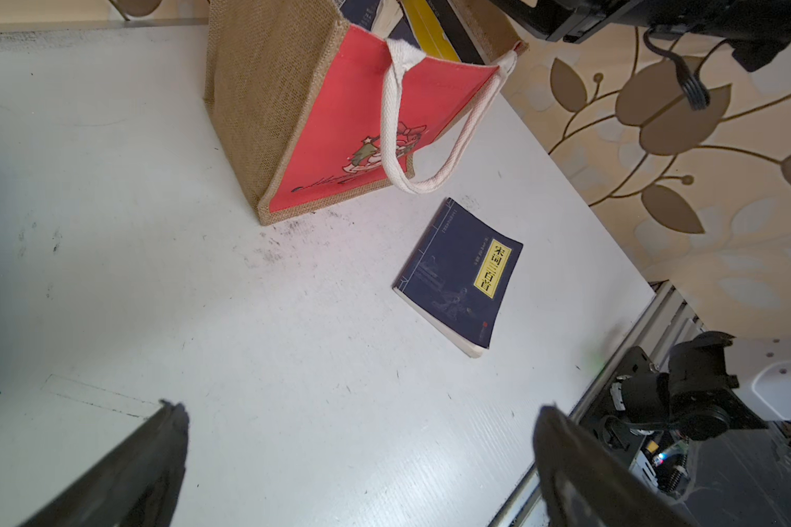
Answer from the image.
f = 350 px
Query: How far must the fingertips go to be at the yellow label @ x=492, y=268 in cm? A rough figure will do.
Result: 44 cm
